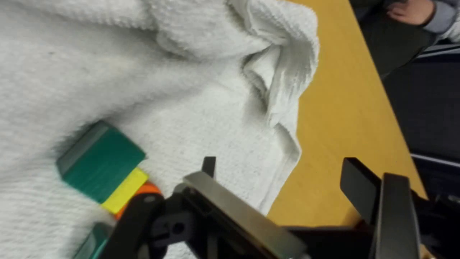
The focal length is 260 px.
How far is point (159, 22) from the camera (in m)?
0.16
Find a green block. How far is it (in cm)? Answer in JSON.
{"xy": [104, 155], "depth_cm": 15.9}
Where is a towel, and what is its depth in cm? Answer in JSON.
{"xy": [191, 70], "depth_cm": 21.4}
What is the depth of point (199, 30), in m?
0.17
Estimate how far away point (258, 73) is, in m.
0.24
